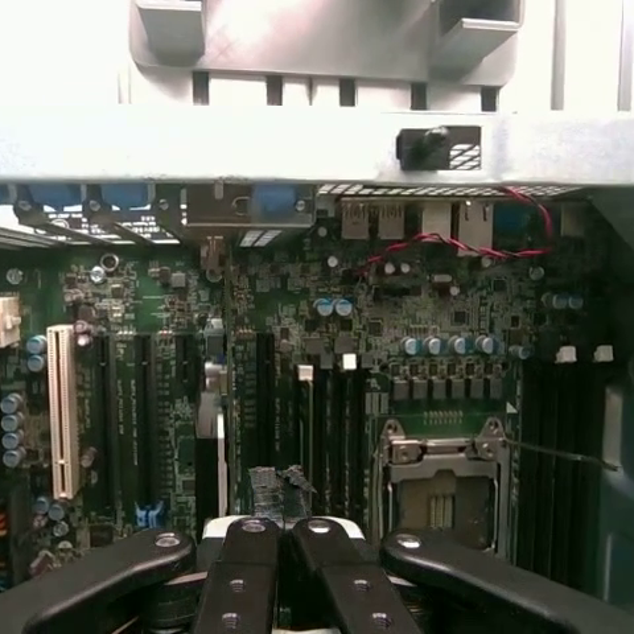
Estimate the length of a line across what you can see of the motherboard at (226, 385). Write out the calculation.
Physical span ≈ 27.3 cm
Edges: (3, 395), (521, 373)
Apparent span = √((521 − 3)² + (395 − 373)²) = 518 px
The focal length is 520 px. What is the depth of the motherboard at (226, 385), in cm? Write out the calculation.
Depth = focal length × physical span ÷ apparent span = 520 × 27.3 ÷ 518 = 27.4 cm
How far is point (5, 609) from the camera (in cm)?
7.8
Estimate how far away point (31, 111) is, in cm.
11.2
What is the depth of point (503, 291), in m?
0.275
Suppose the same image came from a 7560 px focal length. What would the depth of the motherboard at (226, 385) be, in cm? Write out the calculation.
Depth = focal length × physical span ÷ apparent span = 7560 × 27.3 ÷ 518 = 398.4 cm
